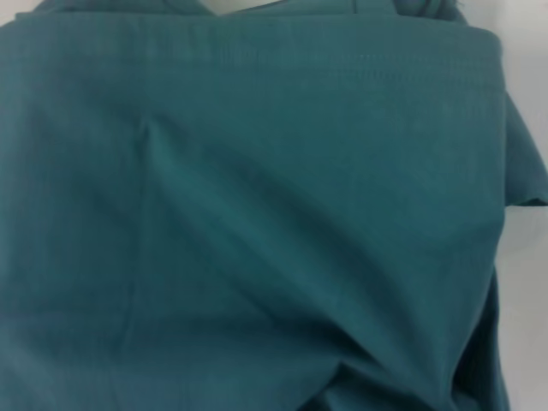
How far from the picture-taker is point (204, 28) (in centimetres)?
23.9

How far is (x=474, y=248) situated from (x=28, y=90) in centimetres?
21.5

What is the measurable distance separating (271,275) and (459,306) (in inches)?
2.87

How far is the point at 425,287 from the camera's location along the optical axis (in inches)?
7.36

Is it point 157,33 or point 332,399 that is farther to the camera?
point 157,33

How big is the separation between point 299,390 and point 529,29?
0.18 m

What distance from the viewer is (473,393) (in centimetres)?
19.5

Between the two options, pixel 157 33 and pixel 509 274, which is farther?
pixel 157 33

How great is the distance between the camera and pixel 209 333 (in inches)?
8.51

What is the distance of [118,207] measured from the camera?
9.42 inches

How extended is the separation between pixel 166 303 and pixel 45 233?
6.7cm

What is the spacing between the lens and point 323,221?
0.21 m

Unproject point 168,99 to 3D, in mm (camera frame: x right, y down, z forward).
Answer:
(-51, -50, 241)

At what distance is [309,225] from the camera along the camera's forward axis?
20.9 cm

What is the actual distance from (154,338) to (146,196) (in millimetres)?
64

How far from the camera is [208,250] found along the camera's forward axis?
0.23 m

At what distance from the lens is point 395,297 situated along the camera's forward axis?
0.19m

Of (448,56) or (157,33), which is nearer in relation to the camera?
(448,56)

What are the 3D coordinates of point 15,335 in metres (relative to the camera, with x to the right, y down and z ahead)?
(-0.116, 0.056, 0.231)

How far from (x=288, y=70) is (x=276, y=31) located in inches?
0.76

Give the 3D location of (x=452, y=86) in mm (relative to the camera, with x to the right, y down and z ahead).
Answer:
(65, -45, 196)
